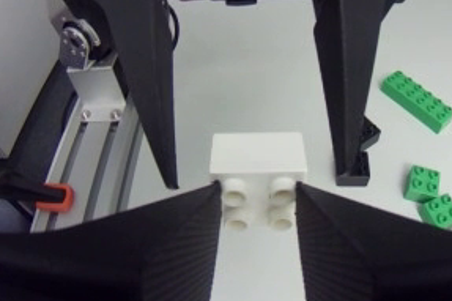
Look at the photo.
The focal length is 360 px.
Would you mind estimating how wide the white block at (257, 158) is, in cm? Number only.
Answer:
2.7
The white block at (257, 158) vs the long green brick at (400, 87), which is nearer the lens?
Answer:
white block
